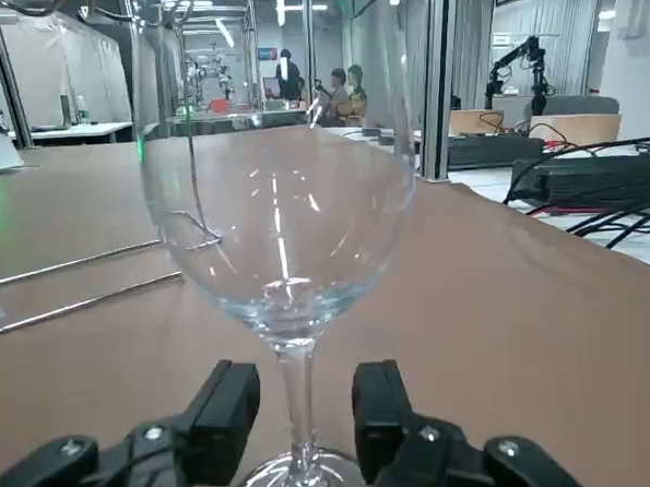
[request] Depth reading at the spot at pixel (71, 16)?
[reply] 4261 millimetres
[request] Which is farther out, the spot at pixel (359, 329) or the spot at pixel (334, 390)?
[reply] The spot at pixel (359, 329)
[request] From where this photo was taken, how far away is the spot at pixel (246, 216)?
[reply] 104 millimetres
